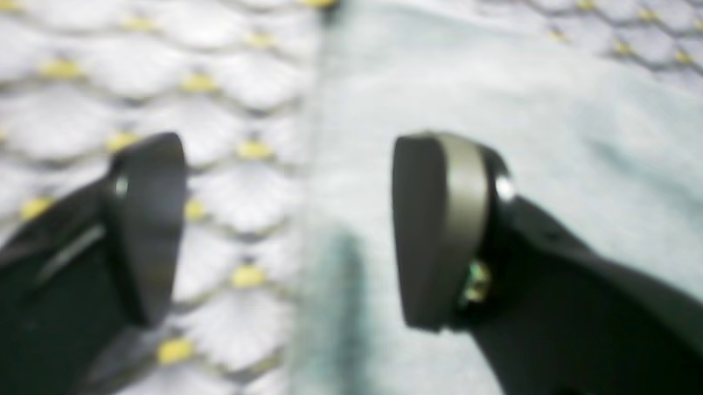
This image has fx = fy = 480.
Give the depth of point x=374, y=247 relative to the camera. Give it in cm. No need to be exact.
approx. 16 centimetres

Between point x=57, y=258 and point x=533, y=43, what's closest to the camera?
point x=57, y=258

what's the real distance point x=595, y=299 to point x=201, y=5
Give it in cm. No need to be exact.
approx. 13 centimetres

